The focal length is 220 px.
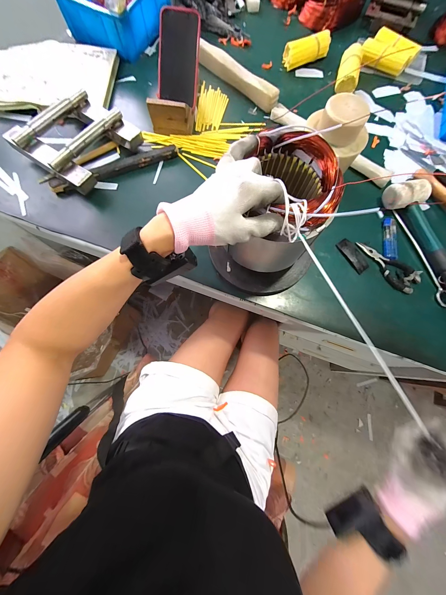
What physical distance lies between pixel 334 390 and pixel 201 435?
2.952 ft

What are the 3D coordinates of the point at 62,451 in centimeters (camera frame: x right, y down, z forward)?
(-37.6, 36.2, 51.7)

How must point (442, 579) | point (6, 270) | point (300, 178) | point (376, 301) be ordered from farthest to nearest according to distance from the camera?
point (442, 579), point (6, 270), point (376, 301), point (300, 178)

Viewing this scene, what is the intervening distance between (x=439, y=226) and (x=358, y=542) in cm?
55.9

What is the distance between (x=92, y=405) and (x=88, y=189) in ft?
1.52

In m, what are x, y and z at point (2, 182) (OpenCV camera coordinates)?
(-0.451, -0.234, 0.449)

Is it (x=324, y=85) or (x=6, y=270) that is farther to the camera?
(x=6, y=270)

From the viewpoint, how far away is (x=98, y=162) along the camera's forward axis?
468mm

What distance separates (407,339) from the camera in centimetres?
37.7

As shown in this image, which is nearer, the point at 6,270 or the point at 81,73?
the point at 81,73

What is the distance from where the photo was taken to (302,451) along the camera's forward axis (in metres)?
0.96

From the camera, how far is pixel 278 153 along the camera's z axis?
30.4 cm

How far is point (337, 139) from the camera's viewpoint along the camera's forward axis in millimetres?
390

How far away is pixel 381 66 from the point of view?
53.4 cm

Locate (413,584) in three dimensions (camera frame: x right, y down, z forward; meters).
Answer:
(0.741, 1.119, 0.858)

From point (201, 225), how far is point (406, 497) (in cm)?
44.5

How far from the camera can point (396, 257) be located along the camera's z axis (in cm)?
41.5

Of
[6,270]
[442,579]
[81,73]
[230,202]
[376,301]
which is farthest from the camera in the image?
[442,579]

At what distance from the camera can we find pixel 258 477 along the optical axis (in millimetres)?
450

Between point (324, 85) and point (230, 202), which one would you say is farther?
point (324, 85)

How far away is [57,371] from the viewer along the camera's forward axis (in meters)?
0.23

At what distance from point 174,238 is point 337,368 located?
1095 mm

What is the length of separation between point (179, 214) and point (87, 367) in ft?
2.27
